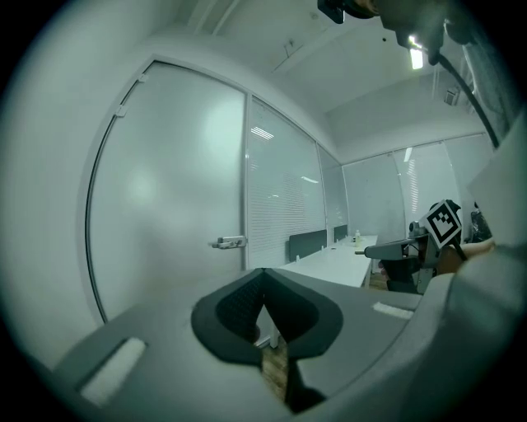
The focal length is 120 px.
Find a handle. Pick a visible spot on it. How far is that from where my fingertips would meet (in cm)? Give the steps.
Where the fingertips would meet: at (272, 264), depth ≈ 11.0 cm
Handle: at (228, 241), depth ≈ 68.0 cm
Forward = object depth - fingertip depth = 68.0 - 11.0 = 57.0 cm
Right of the fingertips ≈ -21.0 cm
Down from the fingertips ≈ 14.2 cm
Total distance = √(forward² + right² + down²) = √(57.0² + (-21.0)² + 14.2²) = 62.4 cm
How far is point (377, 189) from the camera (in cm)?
185.4
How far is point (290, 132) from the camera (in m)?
1.279
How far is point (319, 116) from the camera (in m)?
2.067
